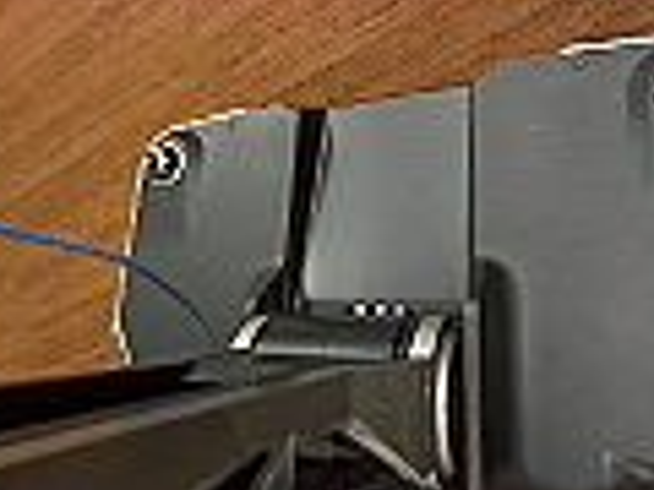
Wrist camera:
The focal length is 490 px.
Work out how far the surface at 367,367 is from the camera's viewpoint. Answer in cm. Roughly is fine.
Answer:
Estimated at 27 cm.
What distance separates the surface at 411,138 from the camera in cm? Roughly is fine.
Answer:
50 cm or so.
ok so the surface at 367,62 and the surface at 204,144, which one is further away from the camera in this shot
Answer:
I think the surface at 367,62.
Roughly how far is the surface at 204,144 from the surface at 138,334 in the actual scene in cm? Roughly is fine.
Answer:
My estimate is 23 cm.
How far does the surface at 209,411 lie from the point of view of this shot in cm? Roughly is fine.
Answer:
Somewhere near 17 cm.
Please tell me the depth of the surface at 269,122 as seen from the camera. Answer in cm. Roughly is fine.
Answer:
Close to 54 cm.
Estimate the real-world distance between the surface at 209,411 and the surface at 269,122. Answer in cm. Roughly is fine.
Answer:
Looks like 42 cm.
Please tell me the depth of the surface at 138,334 as seen from the camera. Answer in cm. Roughly is fine.
Answer:
Its depth is about 57 cm.
